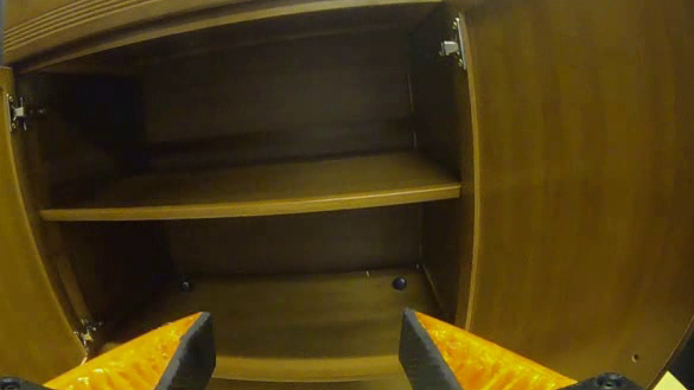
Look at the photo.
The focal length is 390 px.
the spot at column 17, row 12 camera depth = 29.9 cm
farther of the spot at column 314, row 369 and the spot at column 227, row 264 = the spot at column 227, row 264
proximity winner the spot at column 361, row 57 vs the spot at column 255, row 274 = the spot at column 361, row 57
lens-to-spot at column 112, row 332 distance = 55.5 cm
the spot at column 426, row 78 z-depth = 52.2 cm
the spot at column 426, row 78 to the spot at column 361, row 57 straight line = 19.5 cm
